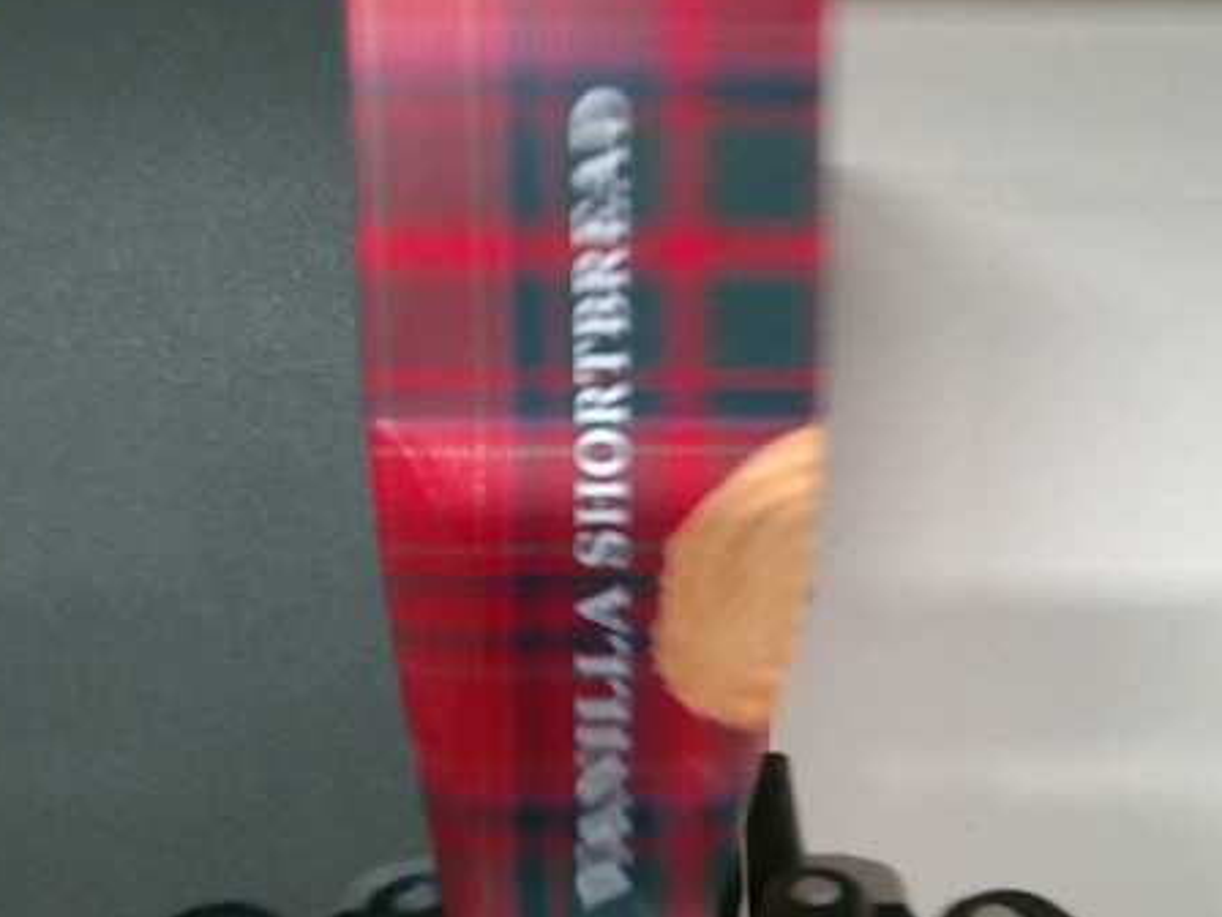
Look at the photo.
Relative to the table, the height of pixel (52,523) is 0.0 inches.
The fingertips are 2.2 inches off the table.
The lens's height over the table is 8.6 inches.
